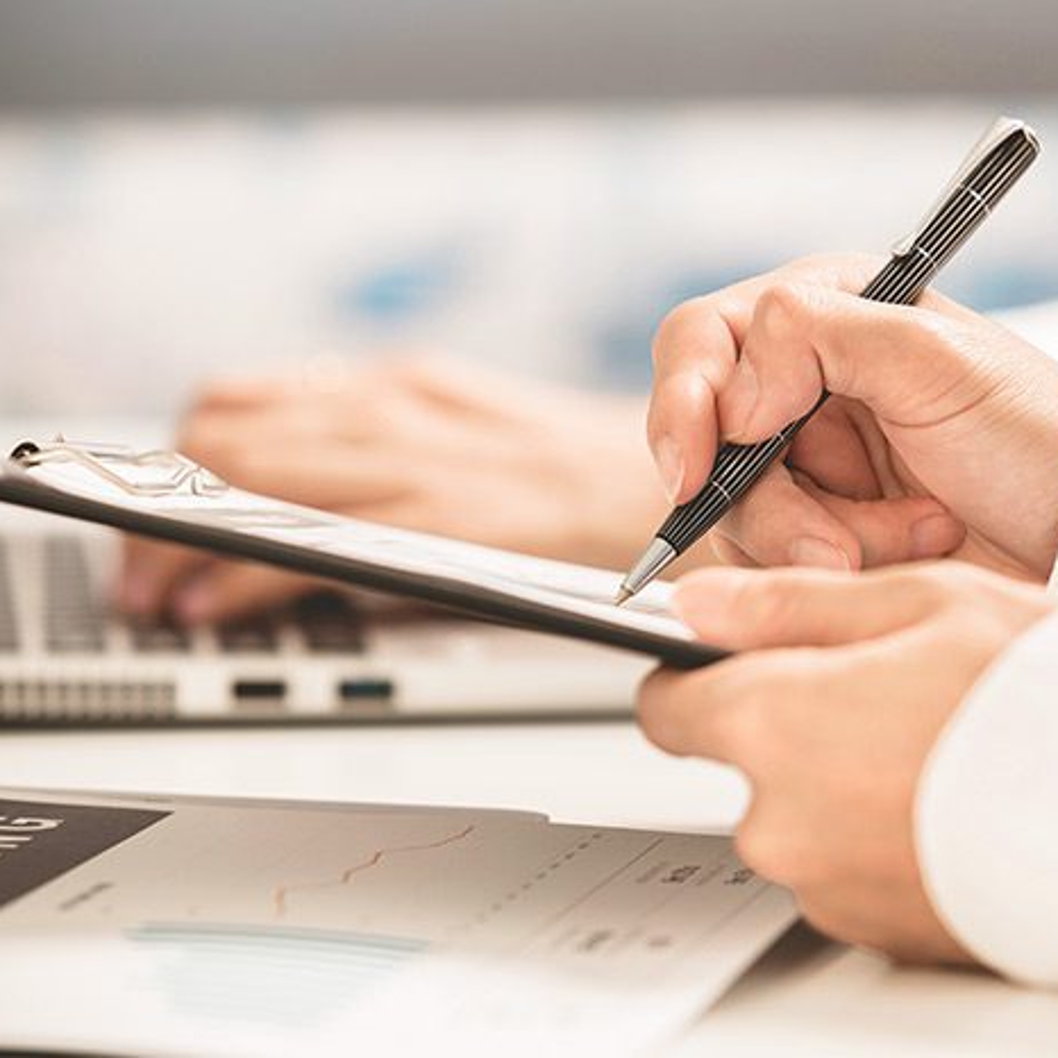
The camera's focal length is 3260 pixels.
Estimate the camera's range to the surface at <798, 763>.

73.2cm

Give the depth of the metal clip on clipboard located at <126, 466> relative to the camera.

76.9cm

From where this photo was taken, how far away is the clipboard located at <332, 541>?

76.1cm

